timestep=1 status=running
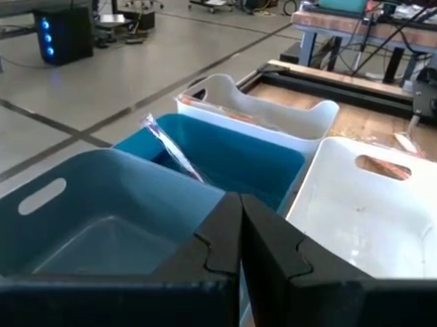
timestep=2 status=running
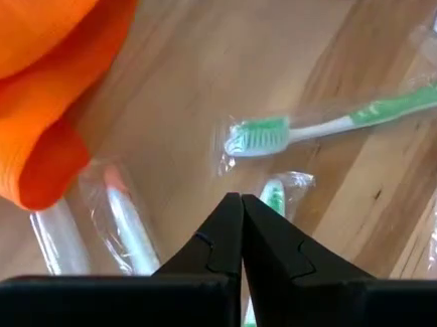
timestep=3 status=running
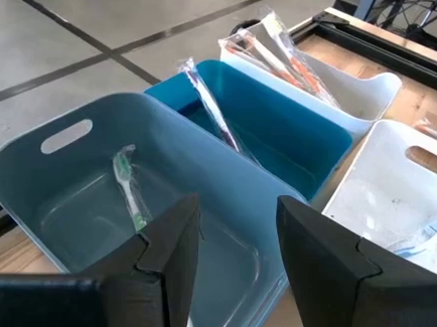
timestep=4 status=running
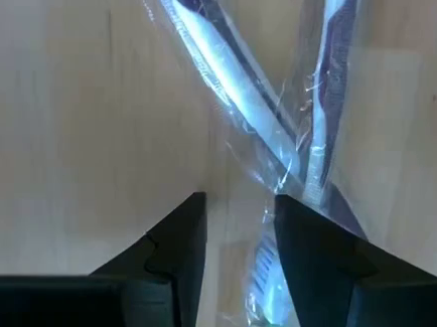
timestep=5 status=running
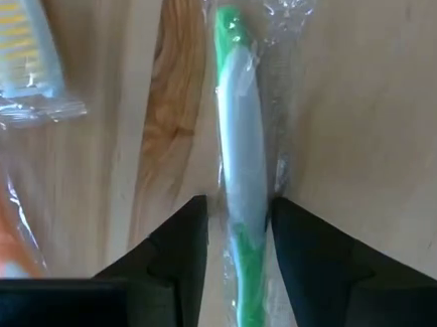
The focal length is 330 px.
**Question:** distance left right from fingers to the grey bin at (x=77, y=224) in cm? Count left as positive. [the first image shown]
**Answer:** 14.2

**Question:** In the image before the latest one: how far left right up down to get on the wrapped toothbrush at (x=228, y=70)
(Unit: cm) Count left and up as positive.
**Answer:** 0.5, 4.7

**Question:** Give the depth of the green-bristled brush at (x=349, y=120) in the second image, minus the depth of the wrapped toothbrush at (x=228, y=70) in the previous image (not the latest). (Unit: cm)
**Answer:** 6.3

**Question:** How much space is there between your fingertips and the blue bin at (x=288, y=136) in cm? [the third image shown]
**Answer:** 27.3

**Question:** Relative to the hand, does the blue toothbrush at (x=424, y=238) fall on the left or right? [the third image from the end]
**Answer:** right

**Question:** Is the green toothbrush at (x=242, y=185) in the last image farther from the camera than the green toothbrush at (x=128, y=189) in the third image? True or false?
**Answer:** false

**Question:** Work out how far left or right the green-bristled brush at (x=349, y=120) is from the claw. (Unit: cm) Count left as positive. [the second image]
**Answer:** -5.7

